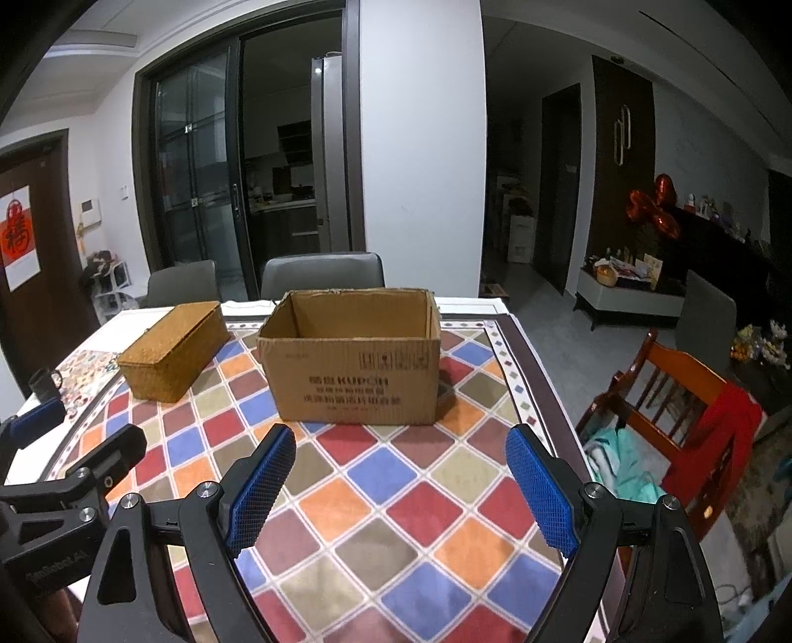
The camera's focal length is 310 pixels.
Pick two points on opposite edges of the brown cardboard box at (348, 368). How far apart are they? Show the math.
True size ~ 20.0 cm
Edge pixels: (348, 290), (348, 422)
Size in pixels = 422 - 290 = 132 px
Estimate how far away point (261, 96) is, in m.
2.478
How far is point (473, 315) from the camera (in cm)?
72.0
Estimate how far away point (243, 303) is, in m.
0.817
